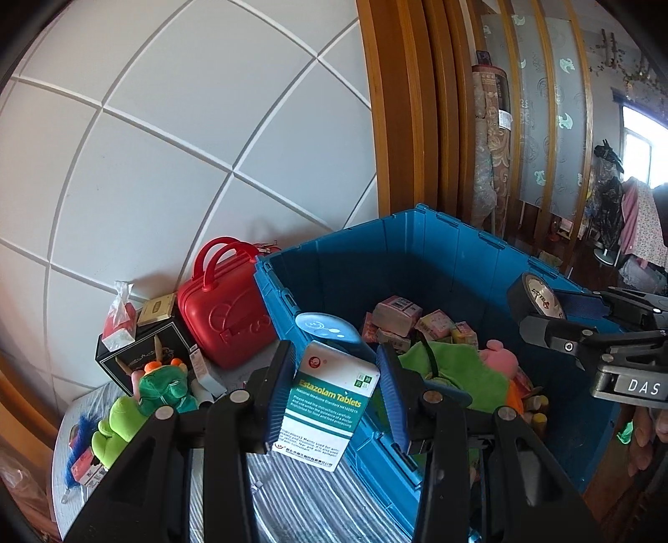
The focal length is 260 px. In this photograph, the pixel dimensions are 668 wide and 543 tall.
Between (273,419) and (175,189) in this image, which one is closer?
(273,419)

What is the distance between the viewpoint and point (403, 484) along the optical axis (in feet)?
0.487

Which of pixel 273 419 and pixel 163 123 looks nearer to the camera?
pixel 273 419

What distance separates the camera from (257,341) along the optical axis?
61.7 cm

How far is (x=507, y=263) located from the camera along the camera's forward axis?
392 millimetres

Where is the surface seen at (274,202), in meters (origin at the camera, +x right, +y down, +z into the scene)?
(-0.164, -0.224, 0.684)

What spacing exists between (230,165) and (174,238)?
0.773ft

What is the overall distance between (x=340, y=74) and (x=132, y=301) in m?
0.887

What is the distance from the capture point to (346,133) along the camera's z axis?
2.285 ft

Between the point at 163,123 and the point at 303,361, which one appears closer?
the point at 303,361

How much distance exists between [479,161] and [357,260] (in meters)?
0.840

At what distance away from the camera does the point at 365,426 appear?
19.0 cm

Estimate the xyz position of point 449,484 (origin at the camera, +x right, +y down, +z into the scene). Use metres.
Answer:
(0.028, 0.048, 0.042)

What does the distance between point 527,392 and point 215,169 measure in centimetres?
82.1

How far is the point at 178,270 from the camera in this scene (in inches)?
23.82

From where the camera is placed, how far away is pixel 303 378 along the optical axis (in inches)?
4.27

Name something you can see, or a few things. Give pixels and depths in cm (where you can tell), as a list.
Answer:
- white panelled wall (175, 158): 47.8 cm
- rolled patterned carpet (494, 138): 88.8 cm
- tablet box (329, 401): 10.6 cm
- bright window (636, 146)

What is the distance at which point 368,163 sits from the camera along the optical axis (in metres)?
0.790
